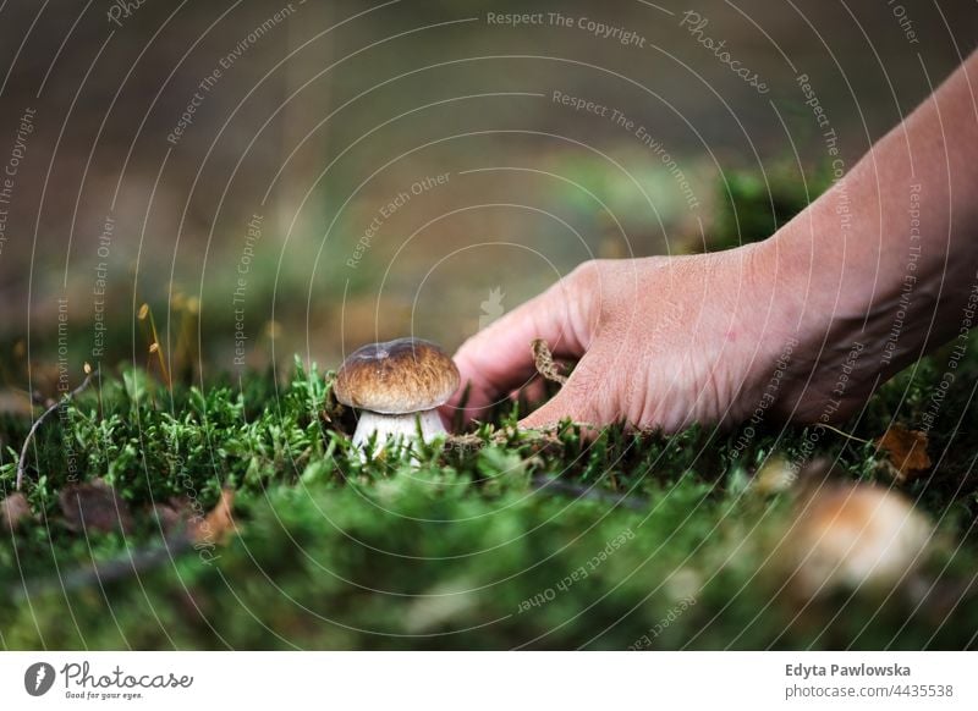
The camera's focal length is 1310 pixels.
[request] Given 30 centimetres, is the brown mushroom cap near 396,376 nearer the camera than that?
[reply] Nope.
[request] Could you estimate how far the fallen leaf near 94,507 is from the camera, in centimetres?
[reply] 56.0 centimetres.
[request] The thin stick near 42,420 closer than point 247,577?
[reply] Nope.
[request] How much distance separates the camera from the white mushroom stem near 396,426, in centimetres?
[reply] 60.2 centimetres.
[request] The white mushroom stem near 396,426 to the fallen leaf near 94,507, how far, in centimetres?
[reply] 13.7 centimetres.
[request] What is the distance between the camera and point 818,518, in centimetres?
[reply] 55.2 centimetres.
